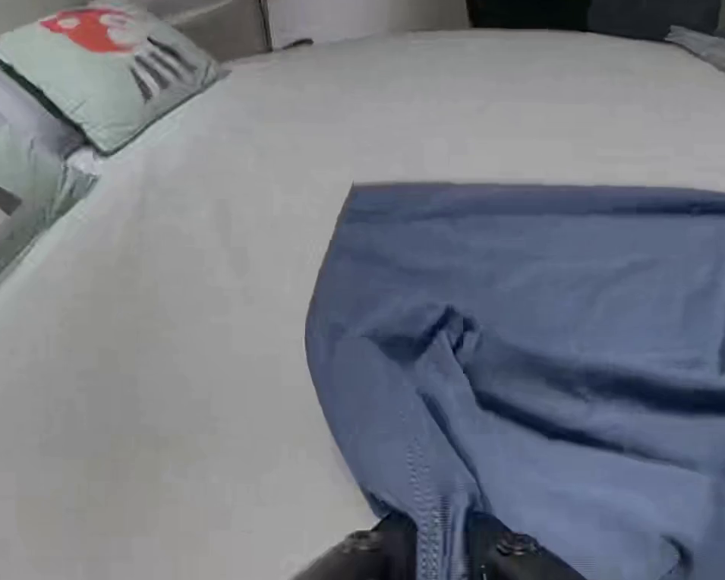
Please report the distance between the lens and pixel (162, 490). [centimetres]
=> 18.6 centimeters
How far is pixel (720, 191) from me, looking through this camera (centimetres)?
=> 26.2 centimeters
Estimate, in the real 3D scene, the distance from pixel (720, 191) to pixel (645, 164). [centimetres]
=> 7.9 centimeters
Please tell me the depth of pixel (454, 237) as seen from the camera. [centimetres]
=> 27.8 centimeters
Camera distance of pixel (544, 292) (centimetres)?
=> 22.1 centimeters
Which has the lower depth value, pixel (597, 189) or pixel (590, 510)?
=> Pixel (590, 510)
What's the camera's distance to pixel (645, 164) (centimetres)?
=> 32.7 centimeters
